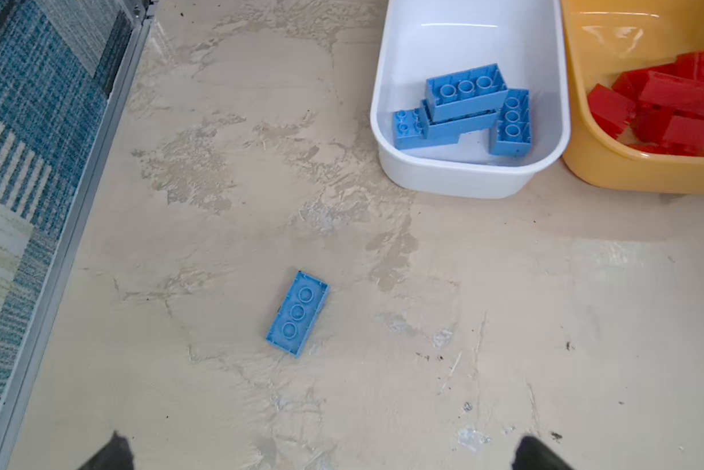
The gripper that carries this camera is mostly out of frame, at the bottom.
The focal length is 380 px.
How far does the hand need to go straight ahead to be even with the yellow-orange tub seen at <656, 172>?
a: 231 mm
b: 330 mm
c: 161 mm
a
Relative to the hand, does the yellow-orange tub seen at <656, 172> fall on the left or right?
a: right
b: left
a
